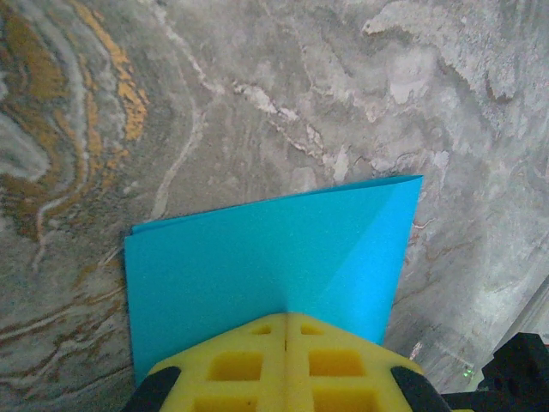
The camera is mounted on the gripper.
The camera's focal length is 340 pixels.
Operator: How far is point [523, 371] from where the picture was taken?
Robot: 0.142 m.
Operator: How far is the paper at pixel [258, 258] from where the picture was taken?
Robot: 0.078 m.
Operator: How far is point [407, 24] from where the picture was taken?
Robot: 0.089 m.
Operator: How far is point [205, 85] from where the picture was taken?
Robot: 0.058 m.
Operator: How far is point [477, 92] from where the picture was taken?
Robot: 0.131 m.
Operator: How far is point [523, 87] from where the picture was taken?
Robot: 0.164 m.
